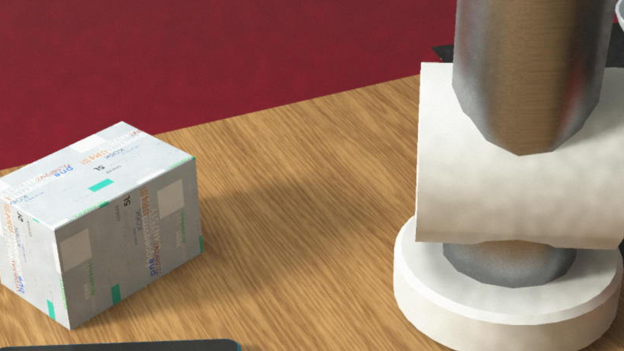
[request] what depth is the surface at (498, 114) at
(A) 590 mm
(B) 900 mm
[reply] (A) 590 mm
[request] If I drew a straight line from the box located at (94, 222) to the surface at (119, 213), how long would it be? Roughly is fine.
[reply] 19 mm
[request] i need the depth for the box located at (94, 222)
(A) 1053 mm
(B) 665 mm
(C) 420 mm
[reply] (B) 665 mm
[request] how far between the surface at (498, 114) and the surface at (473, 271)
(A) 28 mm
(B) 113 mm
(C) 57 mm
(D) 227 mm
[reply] (B) 113 mm
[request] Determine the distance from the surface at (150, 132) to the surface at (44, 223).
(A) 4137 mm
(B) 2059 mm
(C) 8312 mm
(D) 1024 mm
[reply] (B) 2059 mm
